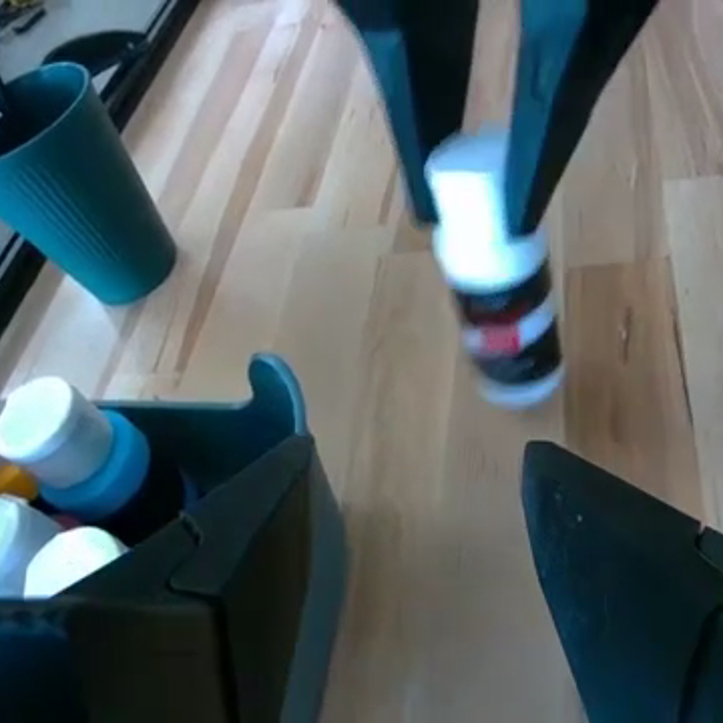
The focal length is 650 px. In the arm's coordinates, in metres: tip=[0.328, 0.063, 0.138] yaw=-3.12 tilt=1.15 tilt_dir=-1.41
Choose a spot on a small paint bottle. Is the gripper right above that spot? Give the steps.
Small paint bottle: pixel (493, 272)
Spot straight below the gripper: (522, 708)
Gap right in the image ~ 0.020 m (measured in the arm's xy plane; from this camera angle, the point appears left of the landing spot)
Gap up in the image ~ 0.094 m
Image right, in the arm's axes = (cos(yaw), sin(yaw)) = (cos(-3.12), sin(-3.12)) = (-1.000, -0.022)
Image up, in the arm's axes = (-sin(yaw), cos(yaw)) = (0.022, -1.000)
Move = gap right * image right + gap up * image up = 0.020 * (-1.000, -0.022) + 0.094 * (0.022, -1.000) = (-0.018, -0.094) m
Target = tip + move = (0.328, 0.063) + (-0.018, -0.094) = (0.310, -0.031) m
Length of the move = sqrt((-0.018)**2 + (-0.094)**2) = 0.096 m
Lined up (within 0.02 m)? 0.096 >= 0.02, so no
